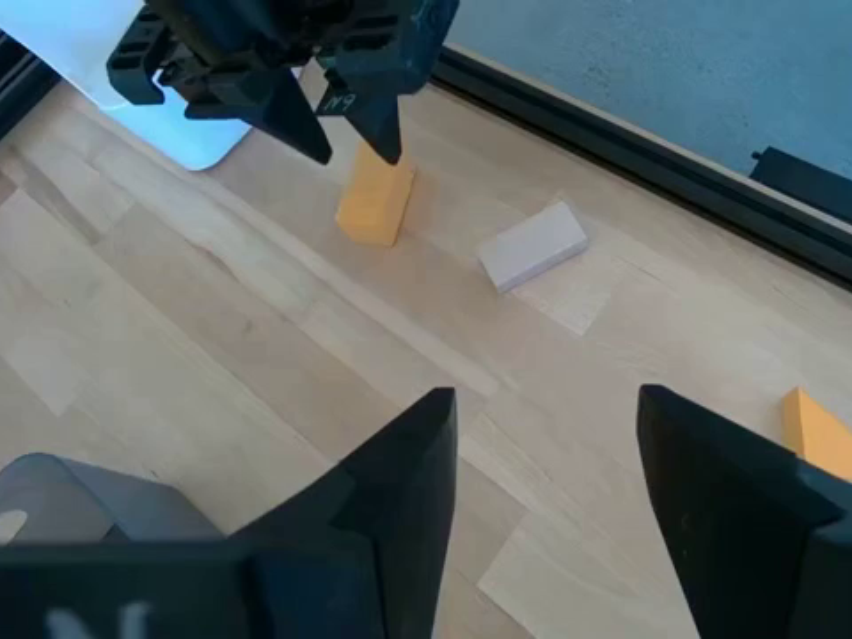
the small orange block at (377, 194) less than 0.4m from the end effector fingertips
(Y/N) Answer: Y
